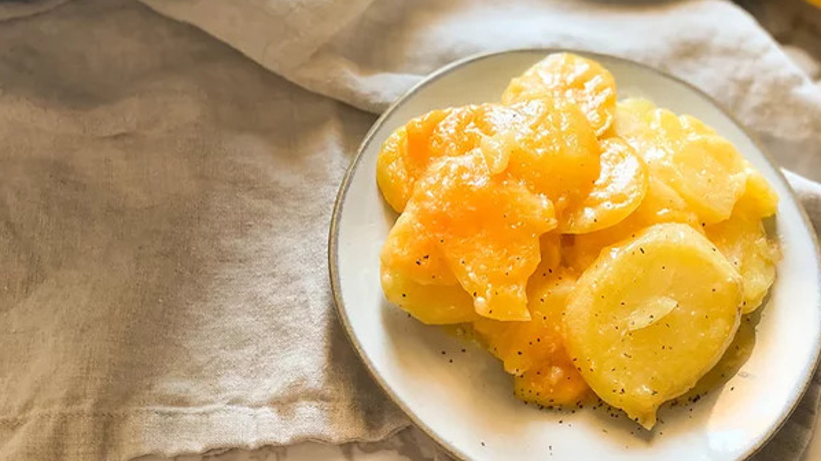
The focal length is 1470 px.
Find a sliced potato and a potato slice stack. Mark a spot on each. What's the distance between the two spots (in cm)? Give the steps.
Sliced potato: at (652, 318), depth ≈ 48.4 cm
Potato slice stack: at (578, 238), depth ≈ 50.9 cm
Offset in the image plane ≈ 3.3 cm
Depth offset = 50.9 − 48.4 = 2.5 cm
Total distance = √(offset in the image plane² + depth offset²) = √(3.3² + 2.5²) = 4.1 cm
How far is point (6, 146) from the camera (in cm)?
55.5
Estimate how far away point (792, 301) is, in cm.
52.0
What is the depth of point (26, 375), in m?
0.51
